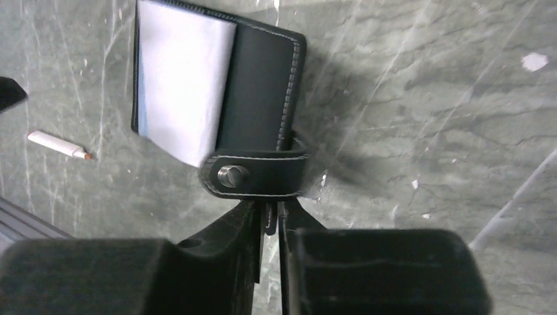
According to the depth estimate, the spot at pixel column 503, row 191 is 126 mm from the camera.
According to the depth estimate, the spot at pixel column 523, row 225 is 126 mm from the camera.
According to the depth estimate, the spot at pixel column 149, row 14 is 167 mm from the camera.
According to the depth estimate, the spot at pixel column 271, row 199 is 115 mm from the camera.
